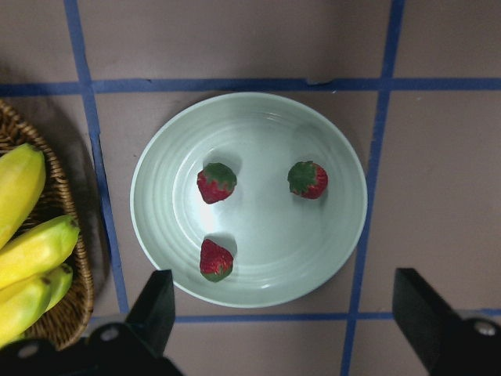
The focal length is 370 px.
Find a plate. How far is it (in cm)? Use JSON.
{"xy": [290, 242], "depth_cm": 34.2}
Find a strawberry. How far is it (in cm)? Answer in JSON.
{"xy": [307, 178], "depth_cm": 29.2}
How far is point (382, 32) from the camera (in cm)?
27.9
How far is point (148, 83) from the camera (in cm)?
29.0
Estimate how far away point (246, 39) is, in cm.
27.9
